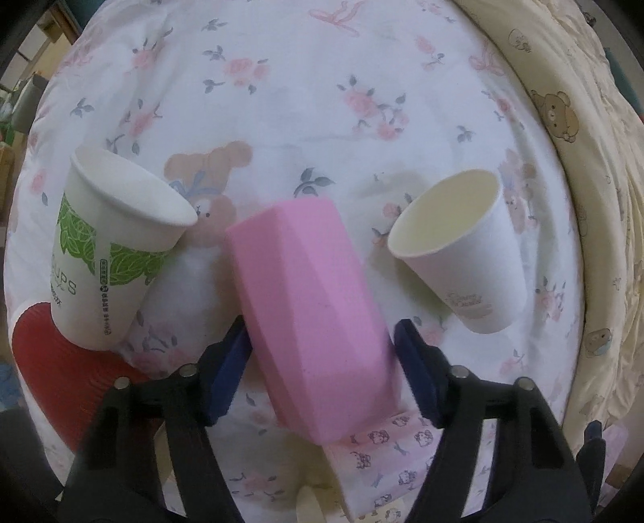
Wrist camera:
The spot at pixel (120,247) has a depth from the camera of 0.06 m.
The distance from the camera to the spot at pixel (376,94) is 0.14 m.
Checking the spot at pixel (145,355) against the spot at pixel (407,56), the farther from the camera turns out to be the spot at pixel (407,56).
Depth-wise, of the spot at pixel (267,224) and the spot at pixel (415,282), the nearer is the spot at pixel (267,224).
Measured from the camera, the spot at pixel (335,230) is 0.11 m away.
The spot at pixel (335,230) lies at a distance from the spot at pixel (120,247) of about 0.09 m.
